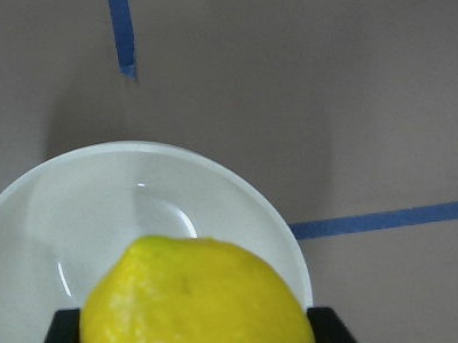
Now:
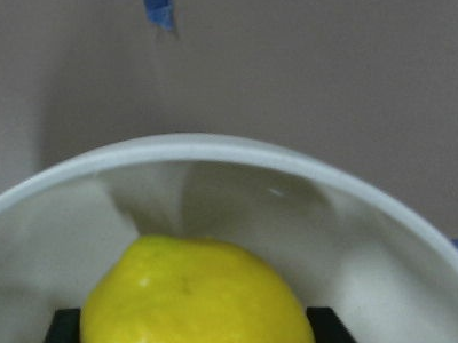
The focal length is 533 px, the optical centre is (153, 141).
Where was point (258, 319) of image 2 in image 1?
moved
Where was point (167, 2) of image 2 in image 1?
[133, 62]
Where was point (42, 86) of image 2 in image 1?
[50, 109]
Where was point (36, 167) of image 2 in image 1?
[41, 162]
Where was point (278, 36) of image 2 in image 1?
[200, 87]
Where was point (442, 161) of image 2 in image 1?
[300, 170]
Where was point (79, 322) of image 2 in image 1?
on the gripper
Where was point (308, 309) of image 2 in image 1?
on the gripper
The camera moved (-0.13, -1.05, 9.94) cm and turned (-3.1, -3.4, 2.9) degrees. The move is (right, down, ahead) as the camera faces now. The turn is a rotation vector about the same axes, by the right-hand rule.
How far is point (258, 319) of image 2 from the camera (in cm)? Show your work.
Match in image 1: it moved, so can't triangulate
Estimated depth ≈ 13.4 cm
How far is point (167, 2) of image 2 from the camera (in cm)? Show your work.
Match in image 1: (133, 62)
Lens distortion: small
Corrected for the turn = (133, 62) rotated by (3.1, 3.4, -2.9) degrees = (160, 33)
Shift in y = 33 − 2 = 31 px
Pixels from centre = 33 − 141 = -108 px
Depth = (focal length × move down − pixels from centre × move ahead) / shift = (533 × (-1.05) − (-108) × 9.94) / 31 = (-559.65 − (-1073.52)) / 31 = 513.87 / 31 = 16.6 cm
